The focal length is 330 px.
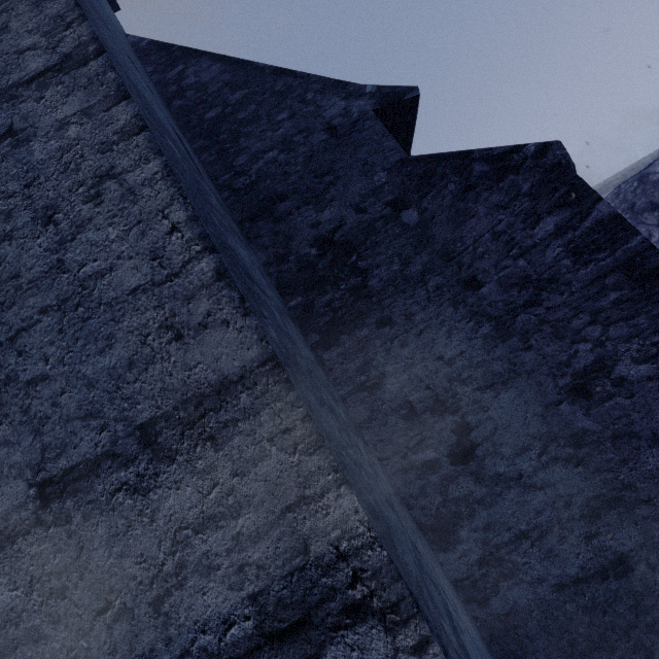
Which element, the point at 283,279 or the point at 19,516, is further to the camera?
the point at 283,279

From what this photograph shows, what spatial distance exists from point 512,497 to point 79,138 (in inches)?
181

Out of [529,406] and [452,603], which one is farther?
[529,406]

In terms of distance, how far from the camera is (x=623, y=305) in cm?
304

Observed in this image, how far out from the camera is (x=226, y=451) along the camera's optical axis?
141 centimetres

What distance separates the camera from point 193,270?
1.63 meters

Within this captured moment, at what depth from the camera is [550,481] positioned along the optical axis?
3338 millimetres

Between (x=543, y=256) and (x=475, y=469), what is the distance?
90.8 inches

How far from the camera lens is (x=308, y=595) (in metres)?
1.25

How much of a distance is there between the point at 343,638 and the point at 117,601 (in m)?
0.91

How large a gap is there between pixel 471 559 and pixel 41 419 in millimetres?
3763

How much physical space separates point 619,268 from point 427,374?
2.01m

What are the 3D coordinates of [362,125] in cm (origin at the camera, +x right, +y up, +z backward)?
(46, 284, -458)

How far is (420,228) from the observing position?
4129 millimetres

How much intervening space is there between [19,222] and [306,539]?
2.24 metres

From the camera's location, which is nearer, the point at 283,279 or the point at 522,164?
the point at 522,164

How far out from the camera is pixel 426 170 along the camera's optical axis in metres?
3.97

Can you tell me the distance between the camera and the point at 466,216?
3752 millimetres

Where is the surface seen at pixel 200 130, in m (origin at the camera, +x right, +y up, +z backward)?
(-1.95, 3.01, -4.98)

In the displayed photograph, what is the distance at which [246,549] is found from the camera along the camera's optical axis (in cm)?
132

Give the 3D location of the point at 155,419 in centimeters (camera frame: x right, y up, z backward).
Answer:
(-78, -41, -148)

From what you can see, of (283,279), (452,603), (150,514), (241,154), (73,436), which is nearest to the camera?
(150,514)

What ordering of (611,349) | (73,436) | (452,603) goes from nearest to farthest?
(73,436), (452,603), (611,349)
